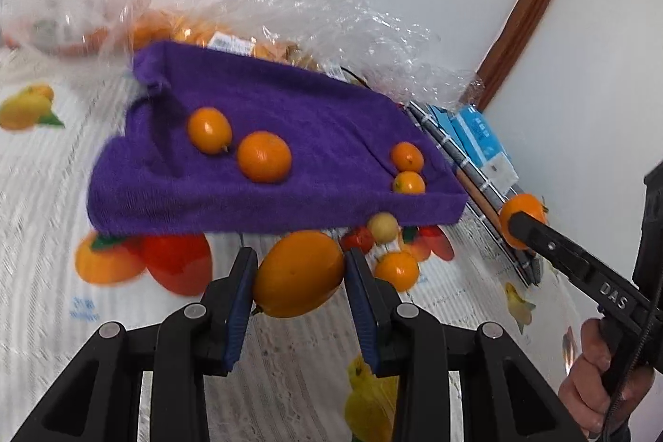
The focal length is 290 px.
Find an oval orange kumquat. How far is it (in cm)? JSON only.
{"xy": [298, 273], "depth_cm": 10.4}
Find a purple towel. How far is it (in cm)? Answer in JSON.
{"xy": [257, 118], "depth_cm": 28.1}
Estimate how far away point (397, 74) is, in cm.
50.4
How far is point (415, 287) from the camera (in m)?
0.216
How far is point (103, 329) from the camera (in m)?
0.062
